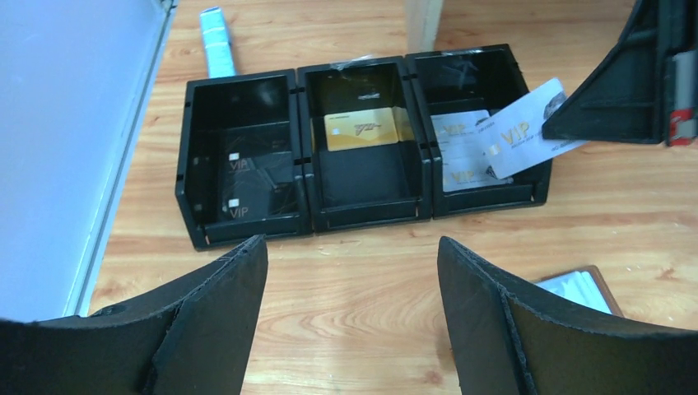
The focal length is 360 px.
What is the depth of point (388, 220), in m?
0.360
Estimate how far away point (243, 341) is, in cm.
11.4
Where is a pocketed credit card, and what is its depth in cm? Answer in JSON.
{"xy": [357, 129], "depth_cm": 44.0}
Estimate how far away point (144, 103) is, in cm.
51.0
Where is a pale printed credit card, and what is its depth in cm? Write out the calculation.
Position in the image: (514, 147)
Opposite edges: (515, 102), (541, 162)
Size in pixels = √((541 - 515)² + (162 - 102)²) = 65 px
True size ≈ 5.5 cm
Depth = focal length × true size / size in pixels = 360 × 5.5 / 65 = 30.5 cm
